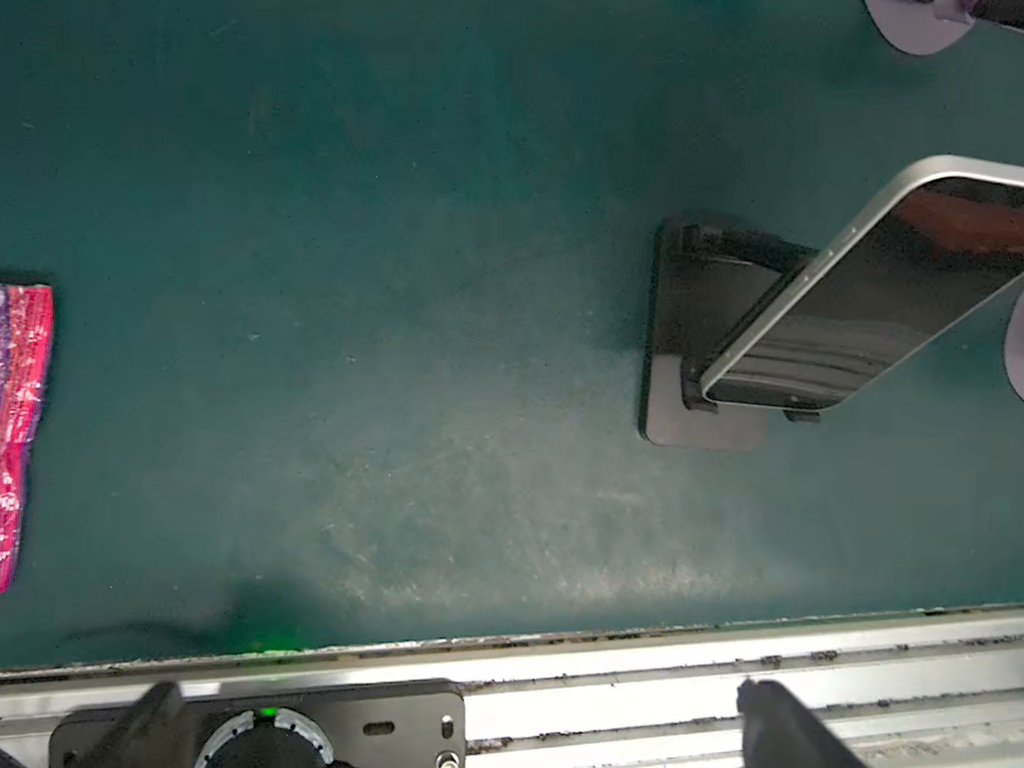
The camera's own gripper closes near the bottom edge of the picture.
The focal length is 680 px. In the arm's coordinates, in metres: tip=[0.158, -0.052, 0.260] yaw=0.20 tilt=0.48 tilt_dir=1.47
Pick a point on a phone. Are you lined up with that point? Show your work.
Phone: pixel (966, 221)
Spot straight below the gripper: (378, 442)
Error right in the image ≈ 0.182 m
Error up in the image ≈ 0.084 m
Image right, in the arm's axes = (cos(yaw), sin(yaw)) = (cos(0.20), sin(0.20)) = (0.980, 0.199)
Image up, in the arm's axes = (-sin(yaw), cos(yaw)) = (-0.199, 0.980)
Move = error right × image right + error up × image up = 0.182 × (0.980, 0.199) + 0.084 × (-0.199, 0.980) = (0.162, 0.119) m
Goal = tip + move = (0.158, -0.052) + (0.162, 0.119) = (0.320, 0.067) m
Length of the move = √(0.162² + 0.119²) = 0.201 m
Lined up (within 0.02 m)? 0.201 ≥ 0.02, so no
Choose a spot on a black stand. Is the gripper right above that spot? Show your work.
Black stand: pixel (717, 262)
Spot straight below the gripper: (378, 442)
Error right in the image ≈ 0.184 m
Error up in the image ≈ 0.087 m
Image right, in the arm's axes = (cos(yaw), sin(yaw)) = (cos(0.20), sin(0.20)) = (0.980, 0.199)
Image up, in the arm's axes = (-sin(yaw), cos(yaw)) = (-0.199, 0.980)
Move = error right × image right + error up × image up = 0.184 × (0.980, 0.199) + 0.087 × (-0.199, 0.980) = (0.163, 0.122) m
Goal = tip + move = (0.158, -0.052) + (0.163, 0.122) = (0.321, 0.070) m
Length of the move = √(0.163² + 0.122²) = 0.204 m
Lined up (within 0.02 m)? 0.204 ≥ 0.02, so no
